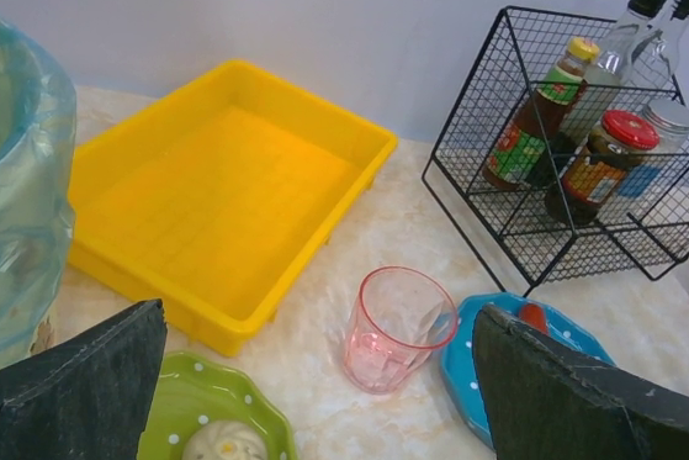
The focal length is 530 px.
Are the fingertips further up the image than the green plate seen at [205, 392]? yes
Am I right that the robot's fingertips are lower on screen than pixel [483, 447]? no
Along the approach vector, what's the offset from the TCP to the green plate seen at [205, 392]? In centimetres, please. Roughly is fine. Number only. 10
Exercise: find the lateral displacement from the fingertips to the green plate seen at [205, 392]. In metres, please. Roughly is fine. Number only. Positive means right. -0.09
